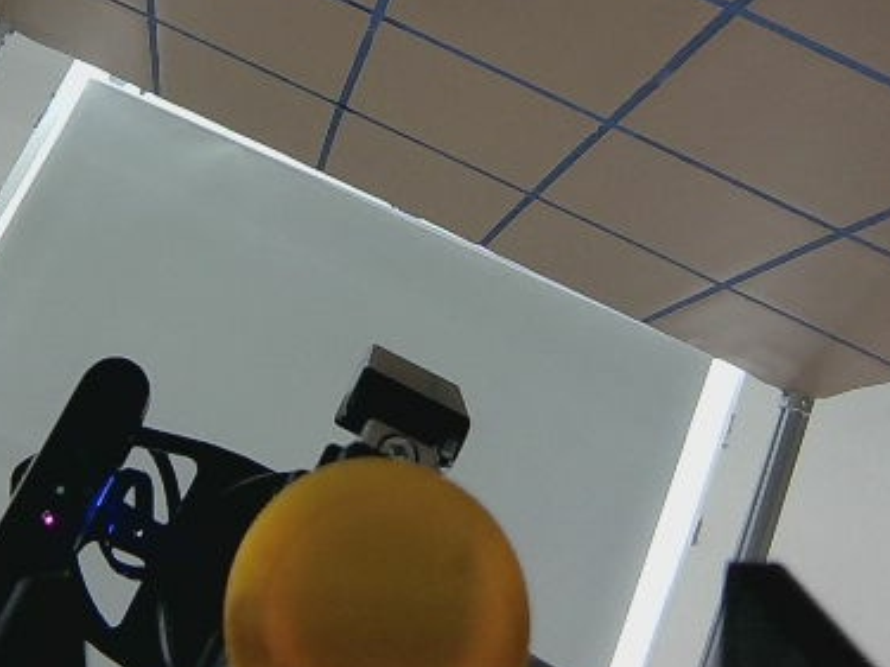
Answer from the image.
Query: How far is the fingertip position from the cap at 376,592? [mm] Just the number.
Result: 5
